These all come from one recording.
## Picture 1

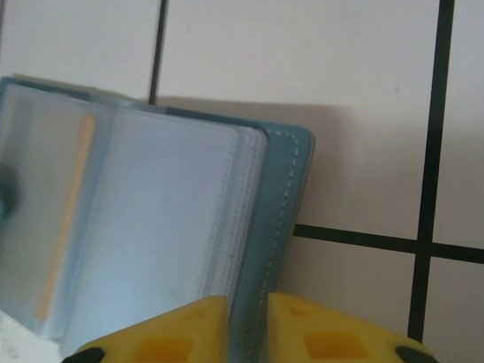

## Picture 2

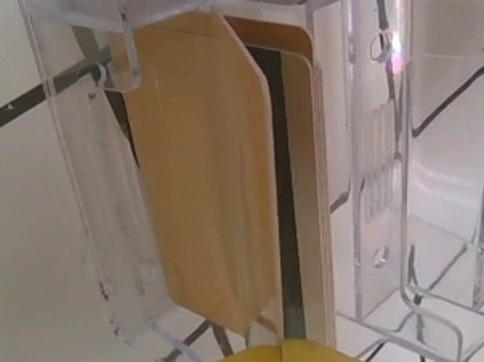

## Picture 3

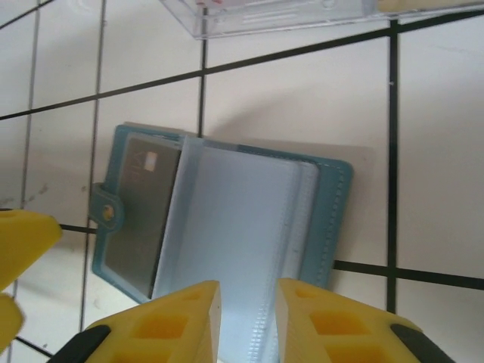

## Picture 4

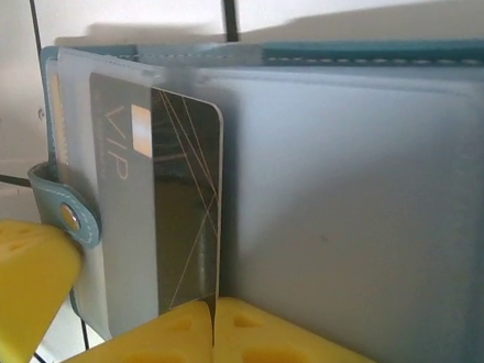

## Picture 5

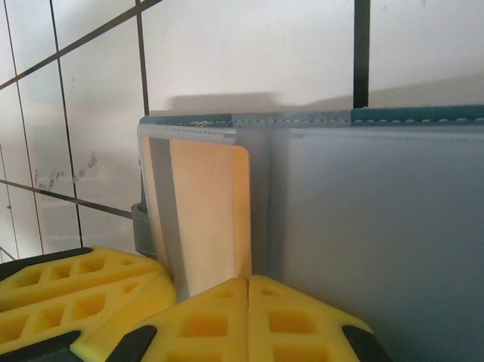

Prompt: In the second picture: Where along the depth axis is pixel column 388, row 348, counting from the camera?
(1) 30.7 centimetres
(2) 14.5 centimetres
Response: 1

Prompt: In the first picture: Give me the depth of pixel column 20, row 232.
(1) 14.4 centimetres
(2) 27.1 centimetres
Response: 1

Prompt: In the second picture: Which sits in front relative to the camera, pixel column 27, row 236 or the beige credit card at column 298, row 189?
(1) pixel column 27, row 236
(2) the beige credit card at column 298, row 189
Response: 2

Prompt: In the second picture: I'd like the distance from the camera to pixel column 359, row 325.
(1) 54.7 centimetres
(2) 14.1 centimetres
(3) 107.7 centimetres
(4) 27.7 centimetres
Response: 4

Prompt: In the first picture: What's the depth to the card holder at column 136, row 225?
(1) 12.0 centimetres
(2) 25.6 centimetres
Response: 1

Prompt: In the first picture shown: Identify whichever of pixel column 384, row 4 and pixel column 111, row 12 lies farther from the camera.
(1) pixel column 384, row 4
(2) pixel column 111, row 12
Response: 2

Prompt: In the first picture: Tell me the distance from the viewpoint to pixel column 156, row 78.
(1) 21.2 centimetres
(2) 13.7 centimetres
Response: 2

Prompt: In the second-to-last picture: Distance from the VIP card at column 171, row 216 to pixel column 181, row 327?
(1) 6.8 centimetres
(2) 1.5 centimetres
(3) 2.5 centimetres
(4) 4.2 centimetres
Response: 3

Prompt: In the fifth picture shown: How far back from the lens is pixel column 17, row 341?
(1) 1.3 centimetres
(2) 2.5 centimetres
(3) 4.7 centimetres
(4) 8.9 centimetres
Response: 4

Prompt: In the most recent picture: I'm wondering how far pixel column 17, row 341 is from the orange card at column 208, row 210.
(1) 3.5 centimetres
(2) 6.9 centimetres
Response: 2

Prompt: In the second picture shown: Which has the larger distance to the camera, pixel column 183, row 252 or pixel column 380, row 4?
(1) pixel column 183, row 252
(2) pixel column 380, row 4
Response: 2

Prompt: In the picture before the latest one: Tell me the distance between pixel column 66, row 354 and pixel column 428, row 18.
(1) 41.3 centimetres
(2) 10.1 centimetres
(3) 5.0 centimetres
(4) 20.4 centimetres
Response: 4

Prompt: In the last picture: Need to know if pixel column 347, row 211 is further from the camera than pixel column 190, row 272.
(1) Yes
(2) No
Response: 2

